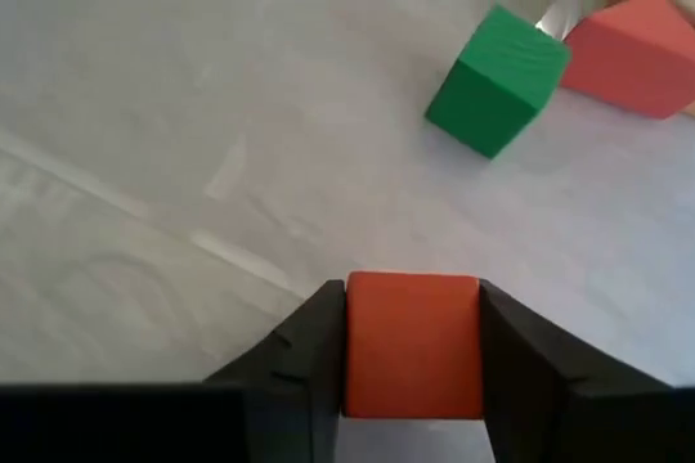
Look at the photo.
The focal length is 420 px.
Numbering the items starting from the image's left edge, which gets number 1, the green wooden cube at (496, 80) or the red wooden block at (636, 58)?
The green wooden cube
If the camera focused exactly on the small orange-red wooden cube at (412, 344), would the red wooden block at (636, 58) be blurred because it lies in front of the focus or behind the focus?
Behind the focus
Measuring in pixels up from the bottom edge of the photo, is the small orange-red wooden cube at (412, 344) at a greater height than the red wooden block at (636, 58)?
No
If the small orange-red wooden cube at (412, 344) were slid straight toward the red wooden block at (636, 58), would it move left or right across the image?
Right
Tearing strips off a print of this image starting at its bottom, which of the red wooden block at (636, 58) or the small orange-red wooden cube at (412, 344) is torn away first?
The small orange-red wooden cube
